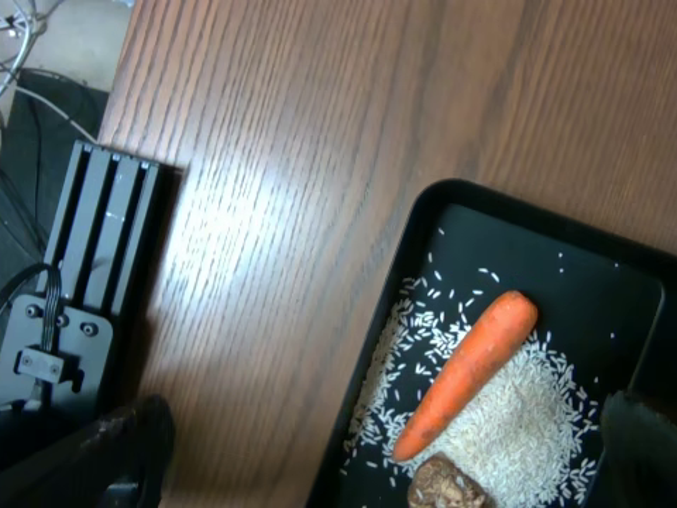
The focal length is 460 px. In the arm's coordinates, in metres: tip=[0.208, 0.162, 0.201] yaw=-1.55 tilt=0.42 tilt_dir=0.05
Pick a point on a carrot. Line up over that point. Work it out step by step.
Carrot: at (495, 337)
Going straight down, the gripper lands at: (391, 297)
Offset right in the image ≈ 0.064 m
Offset up in the image ≈ -0.022 m
Image right, in the arm's axes = (cos(yaw), sin(yaw)) = (cos(-1.55), sin(-1.55)) = (0.021, -1.000)
Image up, in the arm's axes = (-sin(yaw), cos(yaw)) = (1.000, 0.021)
Move = offset right × image right + offset up × image up = 0.064 × (0.021, -1.000) + (-0.022) × (1.000, 0.021) = (-0.021, -0.064) m
Target = tip + move = (0.208, 0.162) + (-0.021, -0.064) = (0.187, 0.098) m
Distance to move = √((-0.021)² + (-0.064)²) = 0.067 m
Lined up to begin with (within 0.02 m)? 0.067 ≥ 0.02, so no
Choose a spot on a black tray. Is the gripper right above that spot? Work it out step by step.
Black tray: at (628, 301)
Going straight down, the gripper lands at: (391, 297)
Offset right in the image ≈ 0.155 m
Offset up in the image ≈ -0.002 m
Image right, in the arm's axes = (cos(yaw), sin(yaw)) = (cos(-1.55), sin(-1.55)) = (0.021, -1.000)
Image up, in the arm's axes = (-sin(yaw), cos(yaw)) = (1.000, 0.021)
Move = offset right × image right + offset up × image up = 0.155 × (0.021, -1.000) + (-0.002) × (1.000, 0.021) = (0.001, -0.155) m
Target = tip + move = (0.208, 0.162) + (0.001, -0.155) = (0.209, 0.007) m
Distance to move = √(0.001² + (-0.155)²) = 0.155 m
Lined up (within 0.02 m)? 0.155 ≥ 0.02, so no
